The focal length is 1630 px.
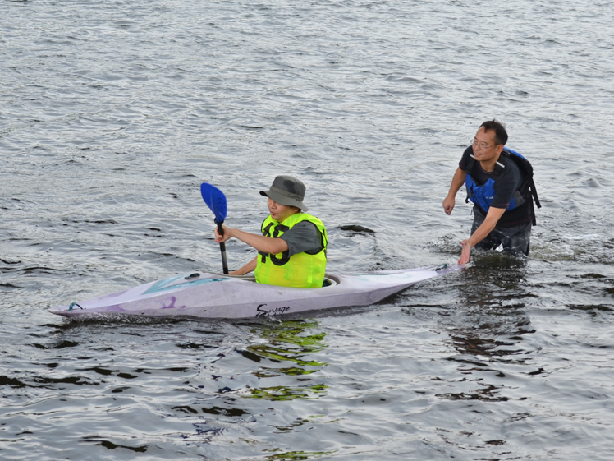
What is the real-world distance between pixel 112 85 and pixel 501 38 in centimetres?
1372

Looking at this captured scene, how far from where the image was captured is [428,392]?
1049 cm

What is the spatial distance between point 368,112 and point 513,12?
19.2 metres

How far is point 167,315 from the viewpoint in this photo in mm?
12487

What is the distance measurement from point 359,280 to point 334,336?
175 centimetres

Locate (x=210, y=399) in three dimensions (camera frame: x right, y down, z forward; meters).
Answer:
(-0.59, 1.04, 10.03)

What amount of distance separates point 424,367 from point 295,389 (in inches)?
47.7

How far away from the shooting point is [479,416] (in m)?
9.91

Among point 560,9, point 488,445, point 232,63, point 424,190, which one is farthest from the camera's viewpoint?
point 560,9

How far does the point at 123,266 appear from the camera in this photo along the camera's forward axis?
14.9m

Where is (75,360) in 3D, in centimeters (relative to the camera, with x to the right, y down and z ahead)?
(-154, 87, 1091)

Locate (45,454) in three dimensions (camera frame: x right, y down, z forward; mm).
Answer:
(-1394, 1195, 8713)

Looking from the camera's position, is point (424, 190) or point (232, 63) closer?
point (424, 190)

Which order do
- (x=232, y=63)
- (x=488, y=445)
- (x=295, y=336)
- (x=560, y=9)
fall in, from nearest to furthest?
1. (x=488, y=445)
2. (x=295, y=336)
3. (x=232, y=63)
4. (x=560, y=9)

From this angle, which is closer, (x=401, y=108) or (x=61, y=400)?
(x=61, y=400)

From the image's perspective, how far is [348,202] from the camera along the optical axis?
19424 millimetres

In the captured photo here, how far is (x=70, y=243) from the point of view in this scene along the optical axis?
51.8 feet

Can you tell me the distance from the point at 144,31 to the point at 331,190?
1674 cm

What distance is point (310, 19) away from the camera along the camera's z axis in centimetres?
4036

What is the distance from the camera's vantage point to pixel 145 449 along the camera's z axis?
8.93 metres

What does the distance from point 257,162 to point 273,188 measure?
9680 millimetres

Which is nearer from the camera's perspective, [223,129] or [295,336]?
[295,336]

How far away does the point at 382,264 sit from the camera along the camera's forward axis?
15.9 meters
